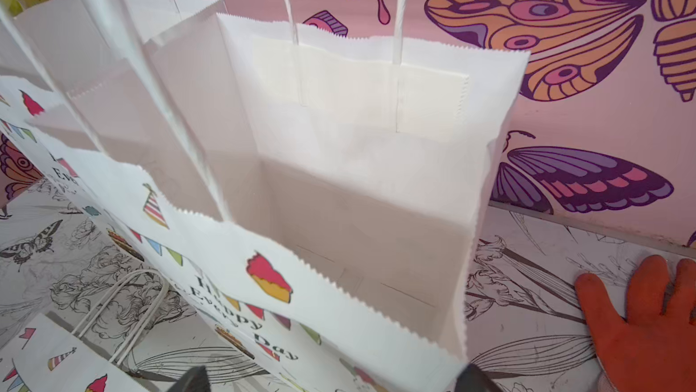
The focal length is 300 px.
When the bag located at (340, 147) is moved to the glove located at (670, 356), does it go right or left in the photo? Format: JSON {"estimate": "right"}
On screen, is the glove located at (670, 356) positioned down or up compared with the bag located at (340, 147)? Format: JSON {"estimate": "down"}
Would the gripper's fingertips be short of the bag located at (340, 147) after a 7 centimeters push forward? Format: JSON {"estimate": true}
